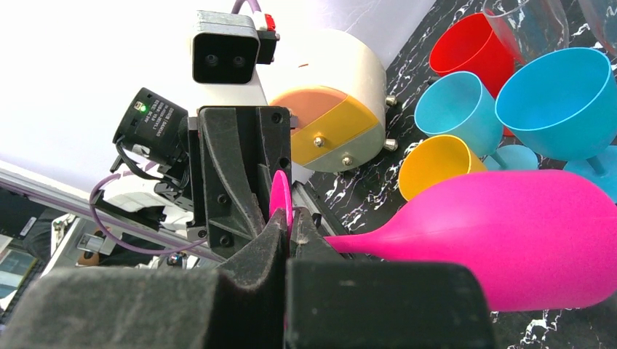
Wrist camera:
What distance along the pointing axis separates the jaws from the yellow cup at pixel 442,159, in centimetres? 16.7
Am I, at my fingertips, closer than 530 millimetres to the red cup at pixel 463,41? Yes
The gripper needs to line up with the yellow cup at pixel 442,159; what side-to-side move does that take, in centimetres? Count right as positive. 16.6
